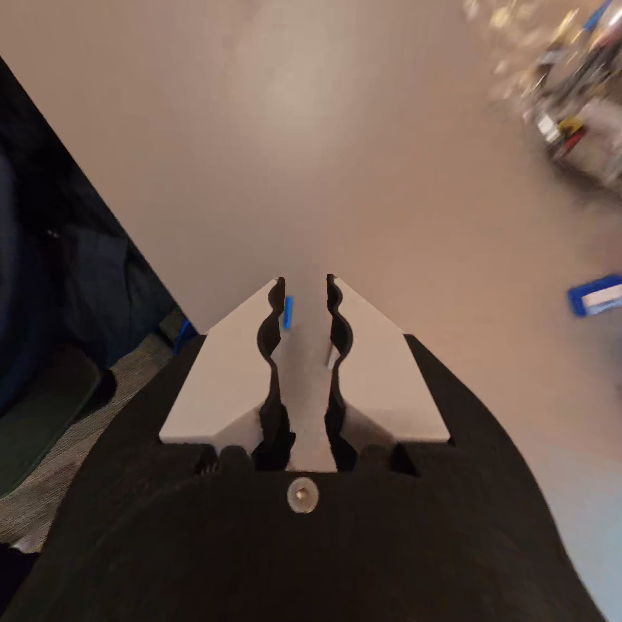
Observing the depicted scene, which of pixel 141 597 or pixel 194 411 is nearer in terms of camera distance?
pixel 141 597

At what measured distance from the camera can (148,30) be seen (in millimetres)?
183

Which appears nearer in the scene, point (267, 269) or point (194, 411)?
point (194, 411)

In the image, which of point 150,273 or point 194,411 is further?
point 150,273

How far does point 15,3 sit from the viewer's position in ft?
0.595

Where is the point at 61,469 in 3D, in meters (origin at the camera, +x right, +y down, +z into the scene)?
(-0.965, 0.607, 1.042)

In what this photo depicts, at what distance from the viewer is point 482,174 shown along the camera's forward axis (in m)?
0.193

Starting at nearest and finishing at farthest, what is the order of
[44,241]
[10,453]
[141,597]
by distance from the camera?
[141,597]
[44,241]
[10,453]

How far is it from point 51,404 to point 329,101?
432mm

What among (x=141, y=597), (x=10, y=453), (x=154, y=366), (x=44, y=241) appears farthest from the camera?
(x=154, y=366)

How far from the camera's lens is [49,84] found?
189 millimetres

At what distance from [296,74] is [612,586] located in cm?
47.1

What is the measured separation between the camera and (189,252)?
0.205m

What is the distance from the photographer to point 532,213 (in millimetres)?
196

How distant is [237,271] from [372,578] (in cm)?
19.1

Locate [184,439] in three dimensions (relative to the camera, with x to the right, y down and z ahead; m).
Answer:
(-0.029, 0.029, 0.062)

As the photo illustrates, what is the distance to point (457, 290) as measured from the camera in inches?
8.05

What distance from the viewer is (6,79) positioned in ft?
1.018

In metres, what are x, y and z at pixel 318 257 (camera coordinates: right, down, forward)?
(0.005, -0.040, 0.204)

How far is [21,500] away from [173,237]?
1.551m

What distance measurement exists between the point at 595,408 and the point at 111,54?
1.443 ft

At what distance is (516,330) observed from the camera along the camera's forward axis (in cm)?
20.7

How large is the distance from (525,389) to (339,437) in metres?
0.147
